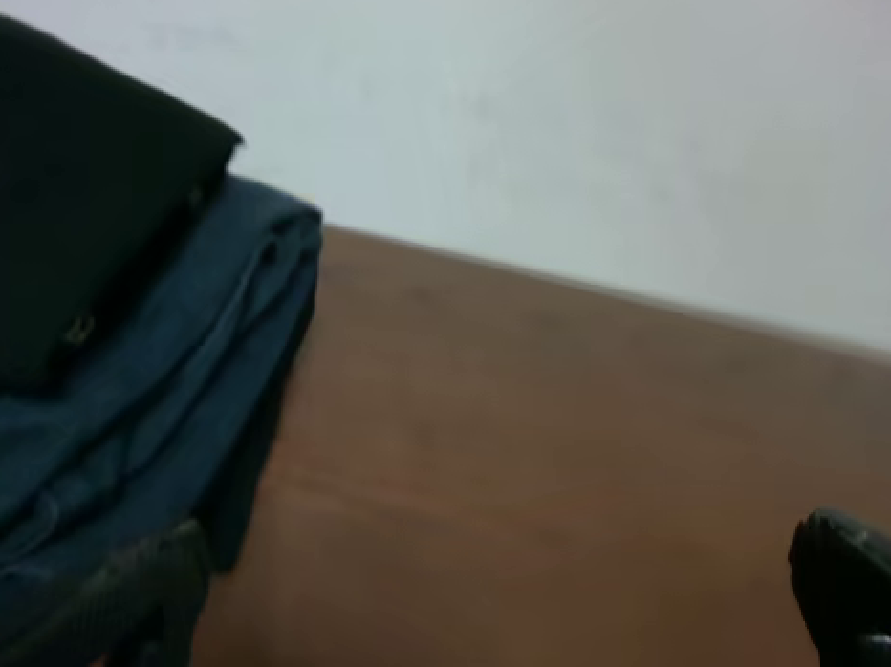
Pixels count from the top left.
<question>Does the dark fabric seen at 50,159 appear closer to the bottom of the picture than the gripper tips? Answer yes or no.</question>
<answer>No.</answer>
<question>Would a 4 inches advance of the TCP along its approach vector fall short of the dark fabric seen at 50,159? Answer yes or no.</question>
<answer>Yes.</answer>
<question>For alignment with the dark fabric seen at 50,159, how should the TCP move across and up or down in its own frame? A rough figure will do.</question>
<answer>Correction is 7 inches left and 1 inch up.</answer>
